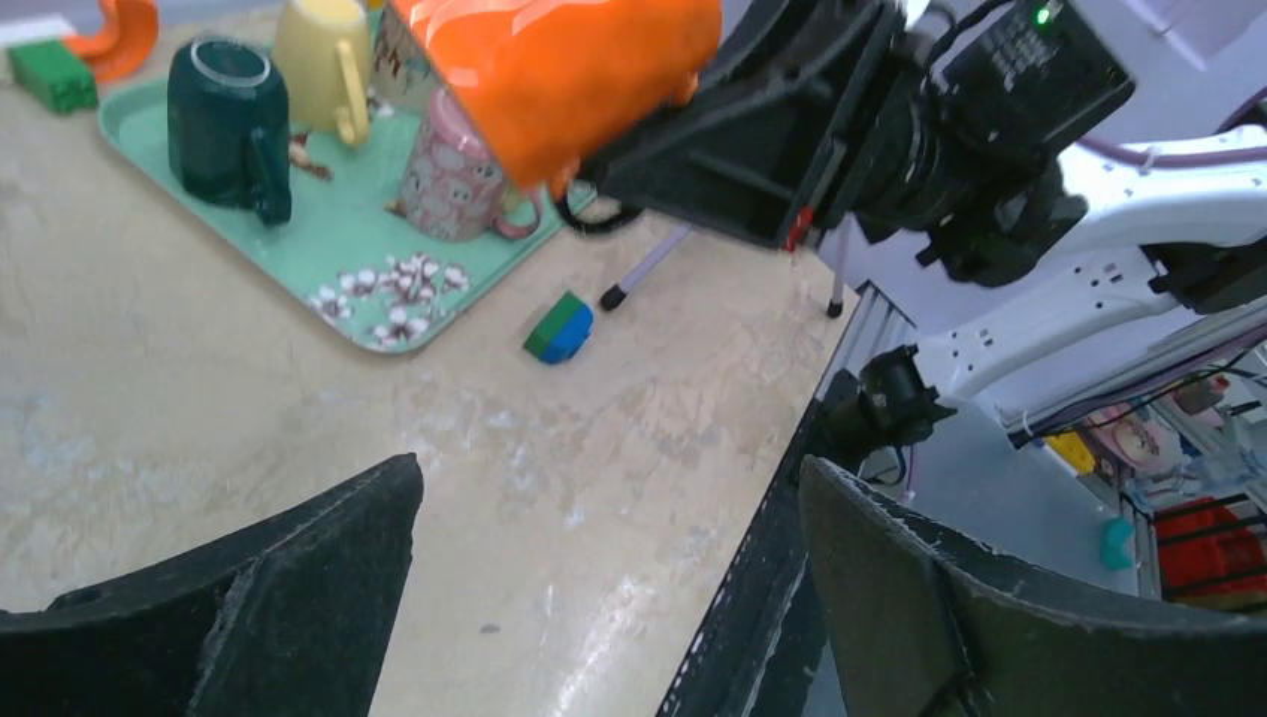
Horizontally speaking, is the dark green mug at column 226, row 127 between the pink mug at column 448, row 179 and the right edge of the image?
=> no
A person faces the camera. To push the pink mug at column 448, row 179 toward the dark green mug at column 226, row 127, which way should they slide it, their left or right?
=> right
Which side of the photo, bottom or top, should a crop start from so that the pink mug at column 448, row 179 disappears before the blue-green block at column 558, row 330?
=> top
